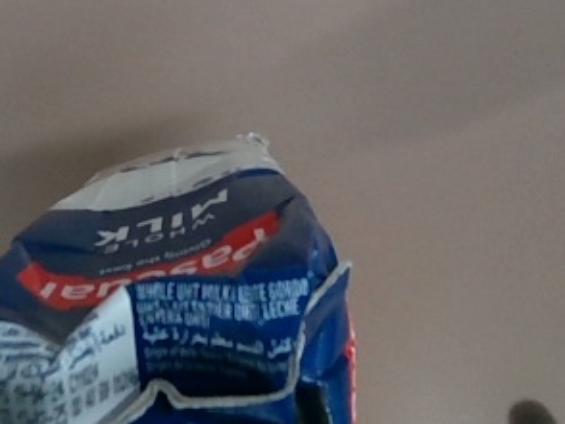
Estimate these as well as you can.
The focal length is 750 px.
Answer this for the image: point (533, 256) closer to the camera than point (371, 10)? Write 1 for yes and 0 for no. 0
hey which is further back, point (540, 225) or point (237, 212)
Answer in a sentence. Looking at point (540, 225) and point (237, 212), the one further back is point (540, 225).
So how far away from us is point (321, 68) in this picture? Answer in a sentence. In this image, the depth of point (321, 68) is roughly 45.9 centimetres.
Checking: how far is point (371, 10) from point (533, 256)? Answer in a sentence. Point (371, 10) and point (533, 256) sit about 21.5 centimetres from each other.
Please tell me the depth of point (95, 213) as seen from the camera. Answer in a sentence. Point (95, 213) has a depth from the camera of 17.7 centimetres.
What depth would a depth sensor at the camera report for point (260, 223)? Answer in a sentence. Along the camera's viewing axis, point (260, 223) is 15.9 centimetres out.
